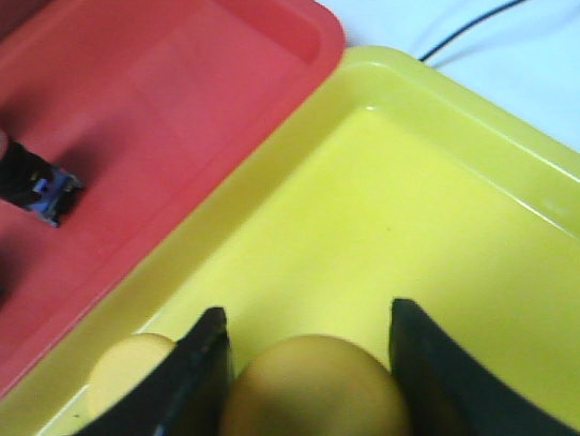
what's the gap in depth from the spot at pixel (146, 395) to the spot at pixel (107, 341)
A: 87 millimeters
B: 185 millimeters
Answer:
B
what's the gap in depth from the spot at pixel (506, 415) to the spot at pixel (23, 175)
A: 412 millimeters
B: 205 millimeters
C: 830 millimeters
Answer:
B
what's the gap in depth from the spot at pixel (354, 378) to the spot at pixel (383, 41)
A: 428 millimeters
B: 223 millimeters
Answer:
B
camera to the spot at pixel (130, 70) distance pls
A: 350 millimeters
B: 656 millimeters
C: 1228 millimeters
D: 187 millimeters
Answer:
A
How far off is the spot at pixel (130, 70) from the spot at pixel (354, 378)?
A: 309 millimeters
B: 73 millimeters
C: 150 millimeters
Answer:
A
